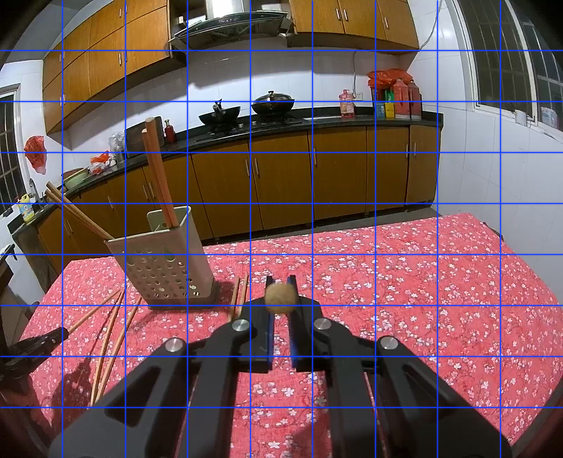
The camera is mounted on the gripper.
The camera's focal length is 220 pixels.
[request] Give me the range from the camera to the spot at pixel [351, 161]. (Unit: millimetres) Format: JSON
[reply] {"value_mm": 1394}
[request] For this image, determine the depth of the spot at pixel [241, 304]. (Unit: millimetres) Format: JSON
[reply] {"value_mm": 299}
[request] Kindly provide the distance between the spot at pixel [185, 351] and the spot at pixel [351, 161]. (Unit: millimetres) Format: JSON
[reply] {"value_mm": 1520}
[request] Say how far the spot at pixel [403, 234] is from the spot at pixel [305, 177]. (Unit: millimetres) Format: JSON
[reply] {"value_mm": 1091}
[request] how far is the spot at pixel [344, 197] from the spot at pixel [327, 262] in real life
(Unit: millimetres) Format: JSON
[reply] {"value_mm": 1266}
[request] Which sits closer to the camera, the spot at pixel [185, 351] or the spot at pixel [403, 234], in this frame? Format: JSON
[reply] {"value": "spot at pixel [185, 351]"}
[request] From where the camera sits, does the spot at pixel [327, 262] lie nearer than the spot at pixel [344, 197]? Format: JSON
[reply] {"value": true}
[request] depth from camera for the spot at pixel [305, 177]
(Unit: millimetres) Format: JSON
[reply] {"value_mm": 1427}
